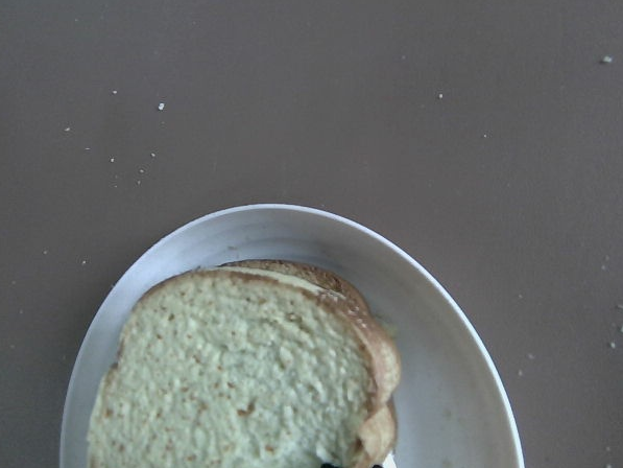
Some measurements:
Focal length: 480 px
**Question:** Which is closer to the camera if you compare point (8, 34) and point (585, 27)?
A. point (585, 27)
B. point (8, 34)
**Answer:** A

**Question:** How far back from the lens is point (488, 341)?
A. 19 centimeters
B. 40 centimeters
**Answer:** A

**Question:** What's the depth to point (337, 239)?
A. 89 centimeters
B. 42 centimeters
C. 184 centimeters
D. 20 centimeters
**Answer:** D

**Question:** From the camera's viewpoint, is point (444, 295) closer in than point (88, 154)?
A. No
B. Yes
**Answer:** B

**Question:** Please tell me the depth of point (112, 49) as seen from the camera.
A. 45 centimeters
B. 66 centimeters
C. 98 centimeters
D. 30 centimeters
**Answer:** D

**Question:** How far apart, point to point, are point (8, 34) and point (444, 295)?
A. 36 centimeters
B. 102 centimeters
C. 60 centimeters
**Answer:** A

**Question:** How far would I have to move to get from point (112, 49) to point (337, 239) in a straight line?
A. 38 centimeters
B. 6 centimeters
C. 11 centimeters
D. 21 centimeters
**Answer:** D

